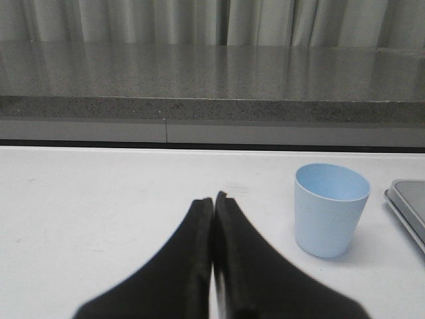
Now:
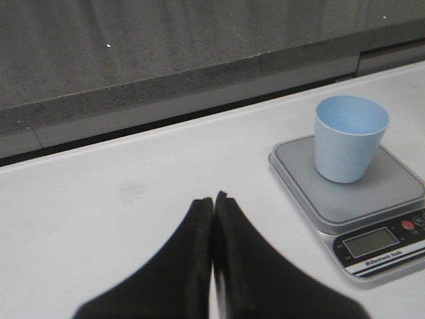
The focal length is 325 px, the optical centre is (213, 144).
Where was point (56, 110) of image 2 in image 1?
[190, 110]
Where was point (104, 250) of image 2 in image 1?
hidden
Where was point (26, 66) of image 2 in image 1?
[173, 78]
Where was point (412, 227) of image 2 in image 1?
out of view
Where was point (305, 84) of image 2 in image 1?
out of view
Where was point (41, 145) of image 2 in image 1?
[166, 140]
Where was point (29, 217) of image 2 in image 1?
[146, 186]
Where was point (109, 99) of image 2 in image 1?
[235, 110]
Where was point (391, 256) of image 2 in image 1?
out of view
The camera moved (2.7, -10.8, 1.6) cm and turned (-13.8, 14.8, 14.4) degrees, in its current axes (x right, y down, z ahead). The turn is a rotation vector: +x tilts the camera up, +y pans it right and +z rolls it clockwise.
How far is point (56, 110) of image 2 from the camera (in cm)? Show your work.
Same point in image 1: (190, 110)
Lens distortion: small
Without the rotation = (190, 110) rotated by (13.8, -14.8, -14.4) degrees = (79, 42)
Shift in y = 42 − 110 = -68 px
Pixels from centre = 42 − 144 = -102 px
Depth = (focal length × move down − pixels from centre × move ahead) / shift = (325 × (-10.8) − (-102) × 1.6) / (-68) = (-3510 − (-163.2)) / (-68) = -3346.8 / (-68) = 49.2 cm
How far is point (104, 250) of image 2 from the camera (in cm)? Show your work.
Same point in image 1: hidden, so can't triangulate
Depth by eye ≈ 38.4 cm
